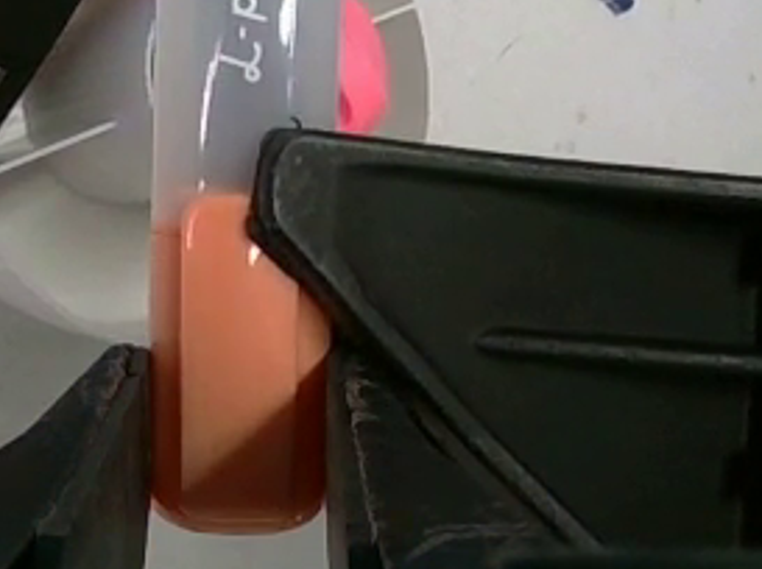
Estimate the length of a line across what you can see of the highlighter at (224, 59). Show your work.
True size ≈ 2.2 cm
Endpoints: (157, 58), (335, 61)
Size in the image = √((335 - 157)² + (61 - 58)²) = 178 px
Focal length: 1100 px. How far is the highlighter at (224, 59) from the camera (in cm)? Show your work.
Distance from the camera = focal length × true size / size in the image = 1100 × 2.2 / 178 = 13.6 cm
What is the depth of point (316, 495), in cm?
14.0
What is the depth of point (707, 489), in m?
0.13
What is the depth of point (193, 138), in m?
0.14
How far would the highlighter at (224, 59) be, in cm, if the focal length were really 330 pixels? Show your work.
Distance from the camera = focal length × true size / size in the image = 330 × 2.2 / 178 = 4.1 cm
